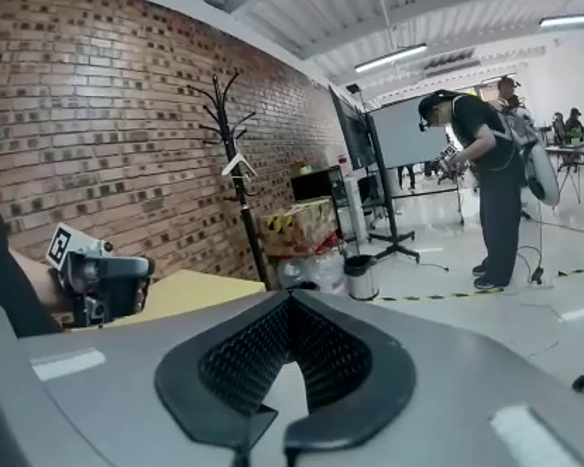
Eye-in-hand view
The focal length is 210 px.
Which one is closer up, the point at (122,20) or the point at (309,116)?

The point at (122,20), I think.

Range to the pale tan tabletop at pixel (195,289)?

It's 0.85 meters away.

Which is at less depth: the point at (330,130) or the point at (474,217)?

The point at (474,217) is closer.

